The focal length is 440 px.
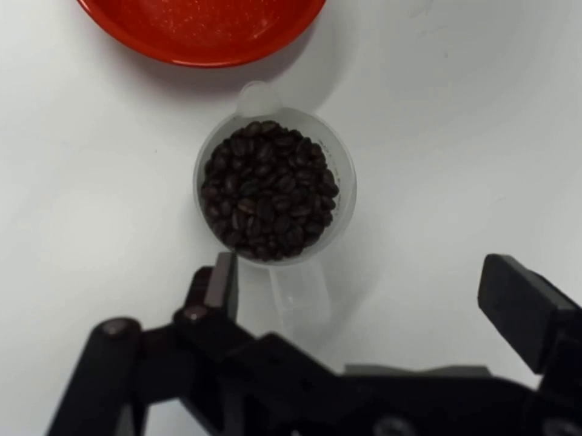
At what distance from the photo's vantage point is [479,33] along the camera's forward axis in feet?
1.14

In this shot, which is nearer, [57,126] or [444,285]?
[57,126]

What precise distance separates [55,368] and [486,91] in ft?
1.18

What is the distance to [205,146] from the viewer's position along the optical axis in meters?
0.23

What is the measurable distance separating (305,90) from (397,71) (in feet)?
0.23

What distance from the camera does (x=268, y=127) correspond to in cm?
23.3

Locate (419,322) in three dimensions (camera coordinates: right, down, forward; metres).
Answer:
(0.092, 0.075, 0.324)

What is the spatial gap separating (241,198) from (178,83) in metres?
0.12

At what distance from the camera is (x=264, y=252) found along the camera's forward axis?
0.756 feet

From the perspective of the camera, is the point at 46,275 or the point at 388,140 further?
the point at 388,140

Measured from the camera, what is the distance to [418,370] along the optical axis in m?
0.32

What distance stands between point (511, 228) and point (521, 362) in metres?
0.10

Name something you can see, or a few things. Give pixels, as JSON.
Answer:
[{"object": "clear handle", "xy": [300, 297]}, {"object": "spout", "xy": [258, 99]}]

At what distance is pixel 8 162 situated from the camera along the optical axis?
0.28 m

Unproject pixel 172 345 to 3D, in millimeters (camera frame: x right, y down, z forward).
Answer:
(-30, 32, 110)

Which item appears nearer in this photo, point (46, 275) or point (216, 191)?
point (216, 191)

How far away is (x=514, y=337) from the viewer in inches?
5.60

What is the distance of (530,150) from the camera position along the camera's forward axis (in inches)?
13.66
